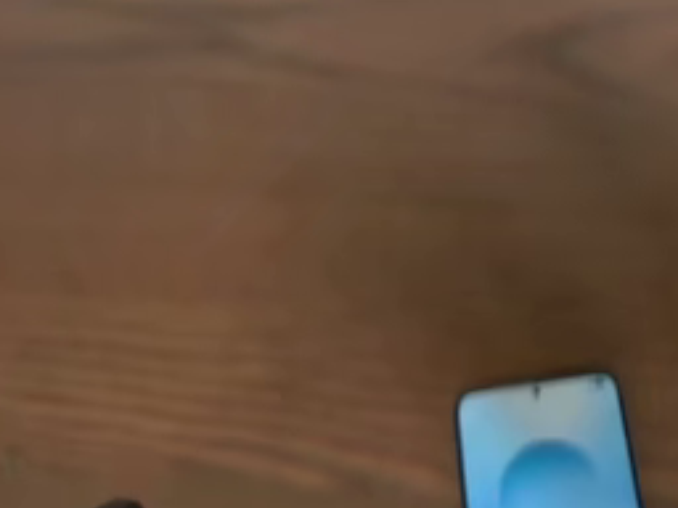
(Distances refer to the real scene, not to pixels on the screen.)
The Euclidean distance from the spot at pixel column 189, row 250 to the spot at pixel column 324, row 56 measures 5.3 in.
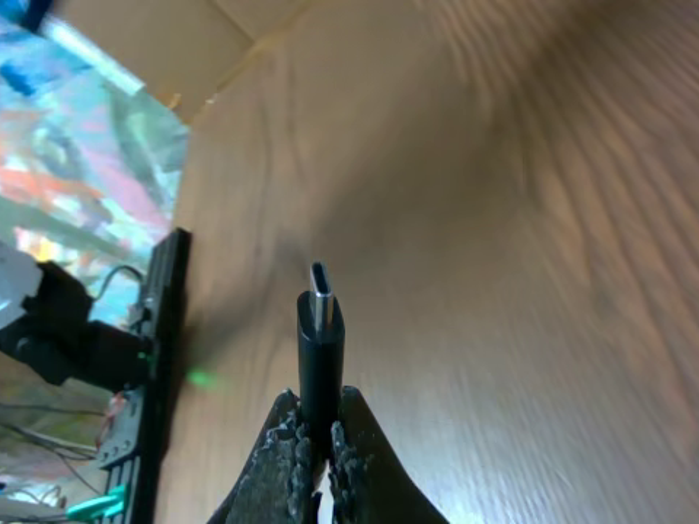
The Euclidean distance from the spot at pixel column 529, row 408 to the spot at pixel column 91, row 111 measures 36.0 in.
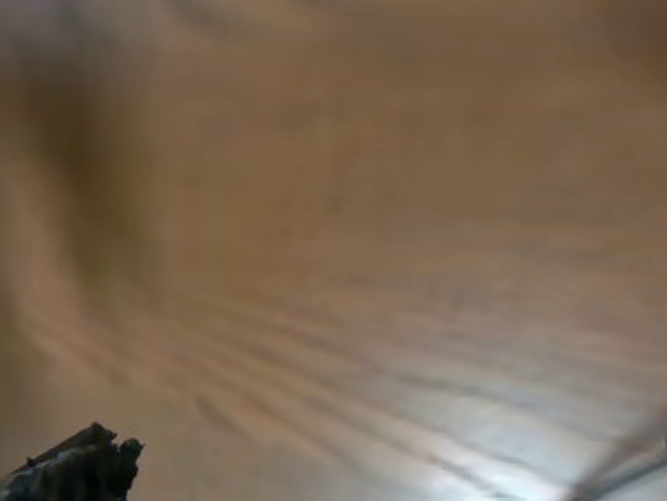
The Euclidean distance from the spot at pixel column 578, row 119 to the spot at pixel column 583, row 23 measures 1.4 in.
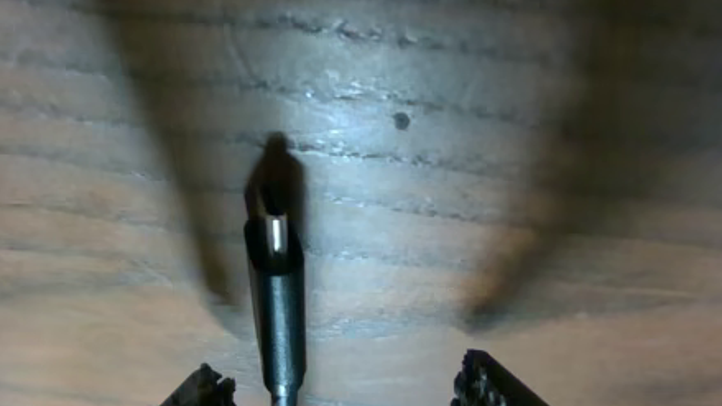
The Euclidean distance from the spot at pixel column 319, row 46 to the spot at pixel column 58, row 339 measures 3.5 in.
